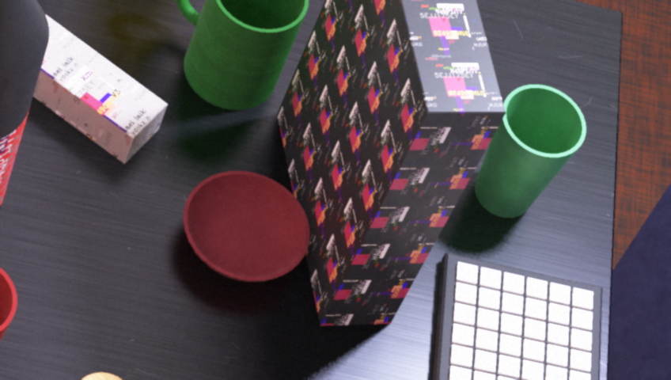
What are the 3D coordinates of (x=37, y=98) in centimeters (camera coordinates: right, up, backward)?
(-23.2, 7.1, -203.3)

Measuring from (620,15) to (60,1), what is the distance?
0.489 m

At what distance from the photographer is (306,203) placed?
201.6 cm

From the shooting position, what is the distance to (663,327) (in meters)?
2.374

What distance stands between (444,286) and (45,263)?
31.0 centimetres

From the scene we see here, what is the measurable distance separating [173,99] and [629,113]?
1453 mm

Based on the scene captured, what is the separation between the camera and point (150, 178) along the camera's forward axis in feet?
6.634

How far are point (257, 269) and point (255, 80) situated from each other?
157 mm

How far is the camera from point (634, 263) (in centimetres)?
251.4

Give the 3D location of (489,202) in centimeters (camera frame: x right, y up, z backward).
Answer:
(12.3, -1.0, -208.1)

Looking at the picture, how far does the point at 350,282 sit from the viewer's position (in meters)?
1.938

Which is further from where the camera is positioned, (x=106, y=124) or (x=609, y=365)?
(x=609, y=365)

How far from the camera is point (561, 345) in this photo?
201.9 centimetres

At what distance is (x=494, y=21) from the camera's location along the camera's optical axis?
2202 millimetres

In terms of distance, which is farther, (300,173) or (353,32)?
(300,173)

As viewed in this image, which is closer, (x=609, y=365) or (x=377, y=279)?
(x=377, y=279)

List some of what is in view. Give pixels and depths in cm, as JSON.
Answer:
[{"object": "cup", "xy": [528, 149], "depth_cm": 200.2}, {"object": "box", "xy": [384, 142], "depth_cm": 184.2}]

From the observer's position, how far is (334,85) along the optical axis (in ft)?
6.393
